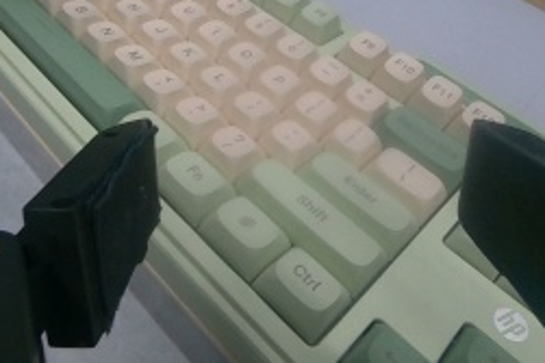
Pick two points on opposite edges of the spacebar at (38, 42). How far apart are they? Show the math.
Actual size ~ 1.7 cm
Edge pixels: (27, 53), (58, 23)
Size in the image = sqrt((58 - 27)**2 + (53 - 23)**2) = 43 px
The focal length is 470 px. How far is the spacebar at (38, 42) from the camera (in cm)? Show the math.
Depth = focal length * actual size / size in the image = 470 * 1.7 / 43 = 18.6 cm
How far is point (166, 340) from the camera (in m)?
0.14
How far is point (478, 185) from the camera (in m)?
0.09
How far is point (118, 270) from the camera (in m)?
0.07
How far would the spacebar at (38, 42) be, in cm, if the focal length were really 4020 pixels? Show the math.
Depth = focal length * actual size / size in the image = 4020 * 1.7 / 43 = 158.9 cm
